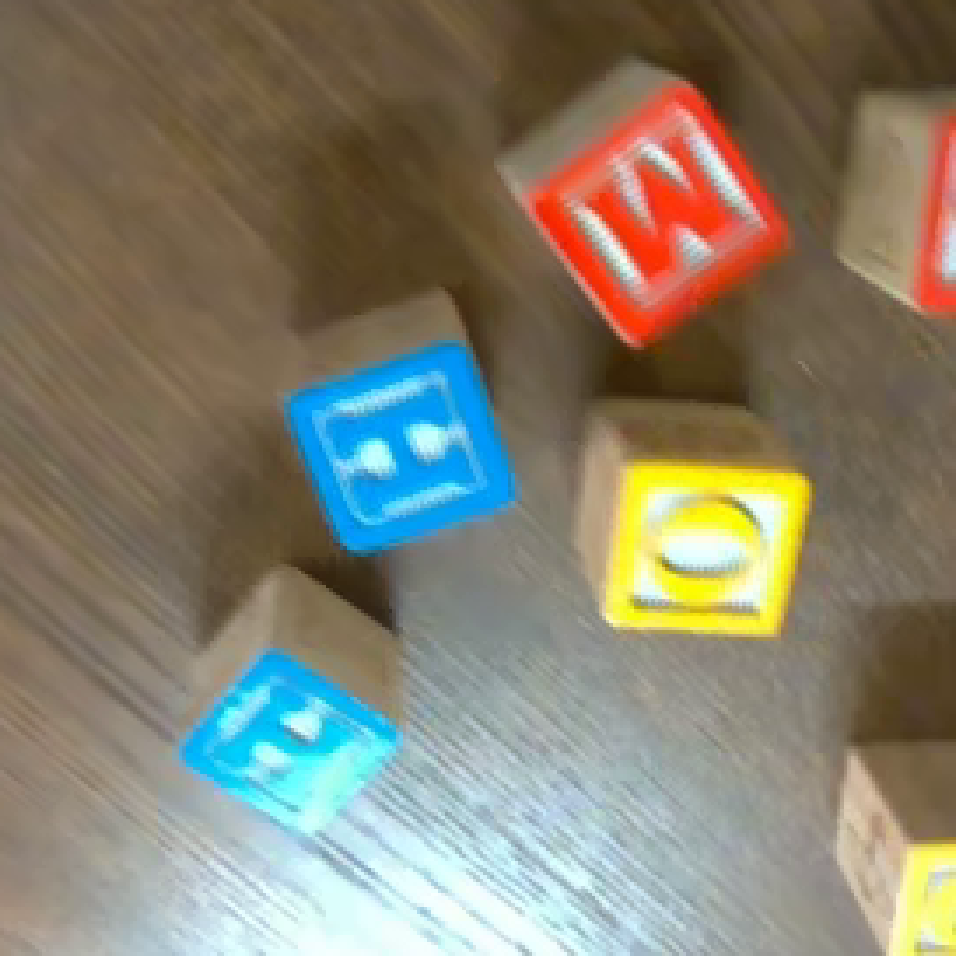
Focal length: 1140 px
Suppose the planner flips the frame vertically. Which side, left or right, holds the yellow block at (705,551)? Right
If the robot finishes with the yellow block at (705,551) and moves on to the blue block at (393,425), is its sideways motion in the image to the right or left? Left
